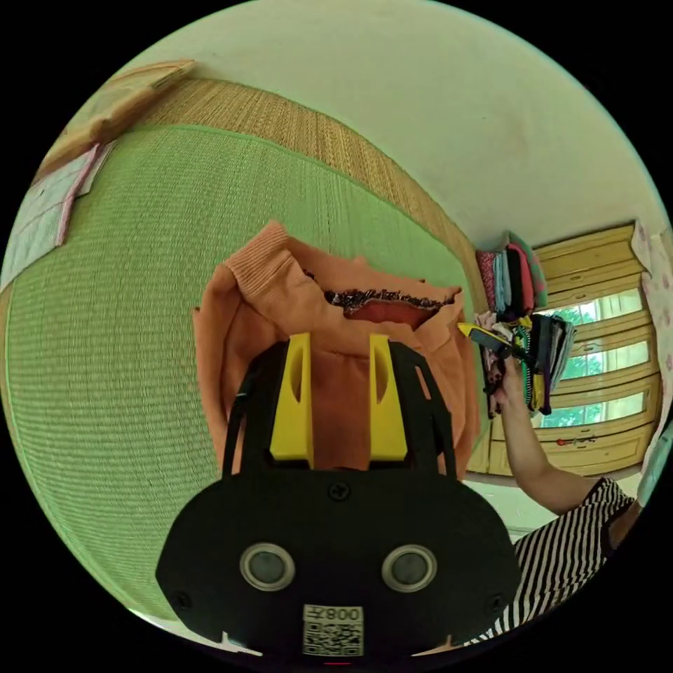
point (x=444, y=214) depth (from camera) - 82 cm
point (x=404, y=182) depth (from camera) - 54 cm
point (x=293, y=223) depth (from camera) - 25 cm
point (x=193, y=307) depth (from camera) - 17 cm
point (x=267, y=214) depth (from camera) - 23 cm
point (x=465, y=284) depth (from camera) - 75 cm
